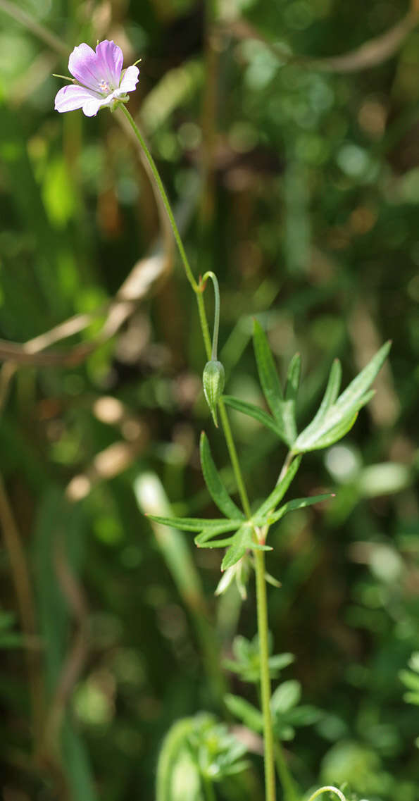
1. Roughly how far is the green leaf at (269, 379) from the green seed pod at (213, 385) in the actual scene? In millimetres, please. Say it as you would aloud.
Thirty millimetres
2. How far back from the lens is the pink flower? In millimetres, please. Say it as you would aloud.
Two hundred twenty-six millimetres
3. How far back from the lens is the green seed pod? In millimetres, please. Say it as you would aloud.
Two hundred twenty-four millimetres
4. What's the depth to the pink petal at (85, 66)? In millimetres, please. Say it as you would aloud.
Two hundred twenty-three millimetres
